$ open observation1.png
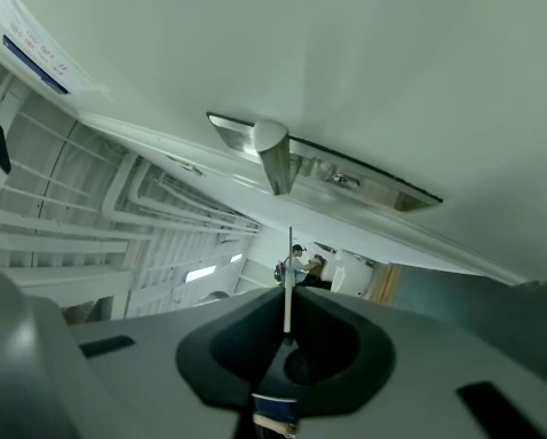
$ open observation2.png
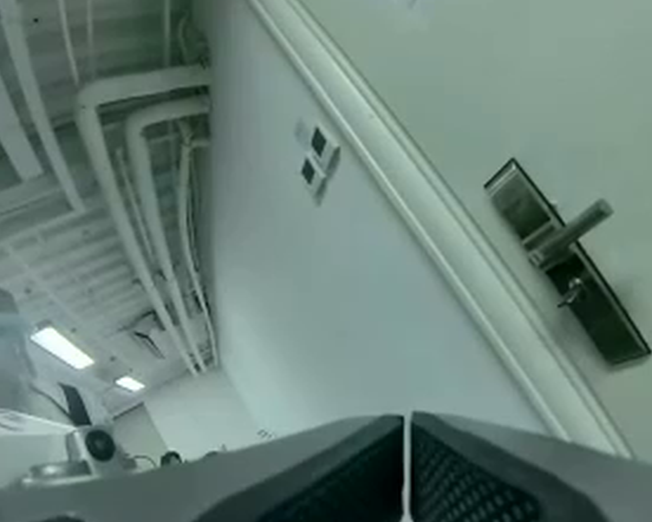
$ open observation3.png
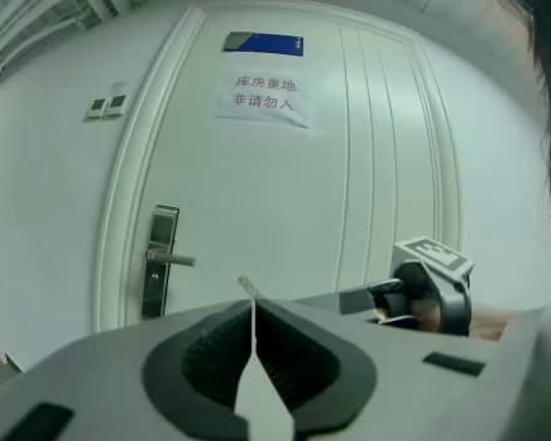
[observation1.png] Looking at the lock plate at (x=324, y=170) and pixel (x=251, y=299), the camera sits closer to pixel (x=251, y=299).
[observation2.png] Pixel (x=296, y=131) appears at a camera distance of 3 feet.
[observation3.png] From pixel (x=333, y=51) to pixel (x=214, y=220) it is 2 feet.
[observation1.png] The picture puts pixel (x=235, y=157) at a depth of 1 foot.
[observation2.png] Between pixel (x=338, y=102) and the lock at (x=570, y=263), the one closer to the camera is the lock at (x=570, y=263).
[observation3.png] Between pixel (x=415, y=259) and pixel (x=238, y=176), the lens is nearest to pixel (x=415, y=259).
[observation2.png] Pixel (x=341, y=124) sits 2 feet from the camera.
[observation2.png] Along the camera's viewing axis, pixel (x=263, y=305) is 6 feet out.
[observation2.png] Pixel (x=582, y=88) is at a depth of 1 foot.
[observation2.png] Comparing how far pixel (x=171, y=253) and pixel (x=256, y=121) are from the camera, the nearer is pixel (x=256, y=121).
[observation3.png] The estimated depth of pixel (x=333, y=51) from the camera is 2 feet.
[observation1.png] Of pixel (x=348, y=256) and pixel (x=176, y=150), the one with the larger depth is pixel (x=348, y=256).
